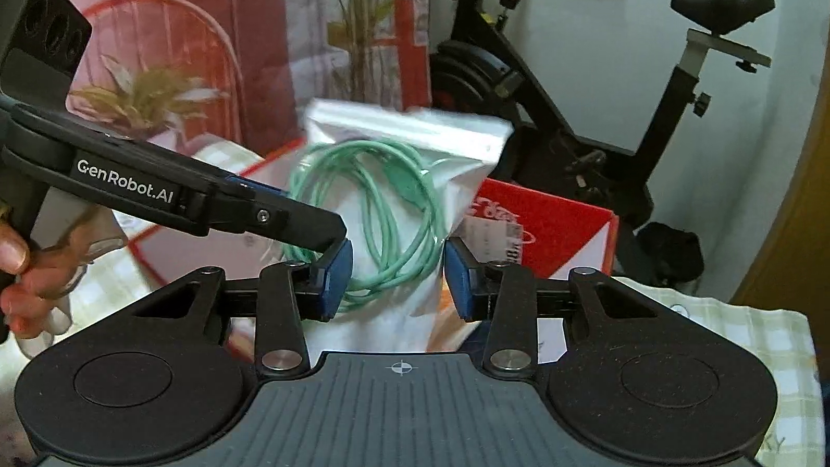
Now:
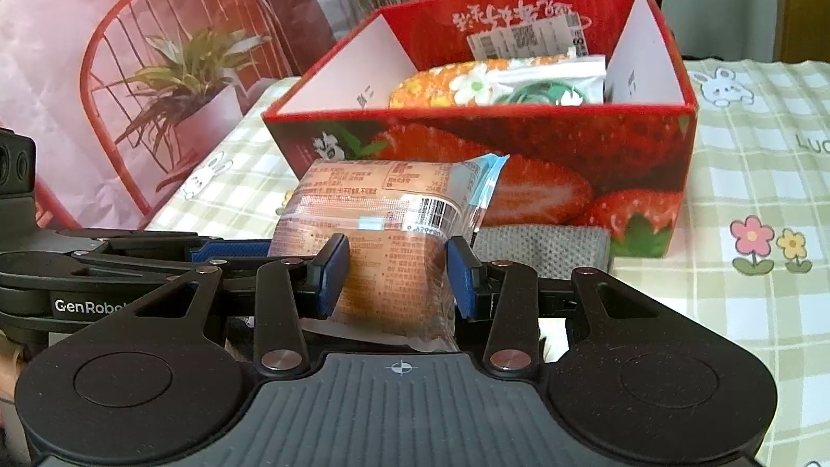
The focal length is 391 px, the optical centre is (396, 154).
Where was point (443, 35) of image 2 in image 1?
hidden
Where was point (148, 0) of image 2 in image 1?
[116, 18]
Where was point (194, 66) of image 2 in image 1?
[141, 101]
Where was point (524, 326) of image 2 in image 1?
on the gripper
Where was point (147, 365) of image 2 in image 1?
on the gripper
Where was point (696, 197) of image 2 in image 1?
out of view
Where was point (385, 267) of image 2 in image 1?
out of view
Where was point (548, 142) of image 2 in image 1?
hidden
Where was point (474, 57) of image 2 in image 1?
hidden
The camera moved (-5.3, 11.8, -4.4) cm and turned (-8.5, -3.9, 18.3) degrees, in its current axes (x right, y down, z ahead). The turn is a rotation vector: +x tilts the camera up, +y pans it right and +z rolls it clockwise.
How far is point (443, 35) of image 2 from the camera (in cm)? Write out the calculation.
Same point in image 1: hidden, so can't triangulate
Depth by eye: about 43.4 cm
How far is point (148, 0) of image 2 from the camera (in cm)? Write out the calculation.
Same point in image 1: (116, 18)
Lens distortion: too large to triangulate
Depth by eye: about 52.1 cm
